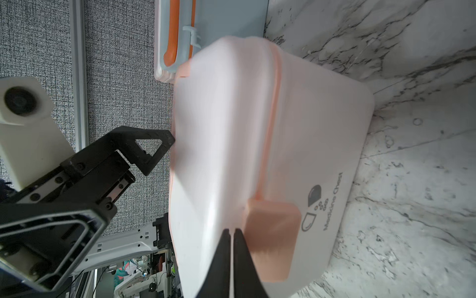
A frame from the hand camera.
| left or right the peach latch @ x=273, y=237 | Right |
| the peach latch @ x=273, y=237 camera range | 0.10 m |
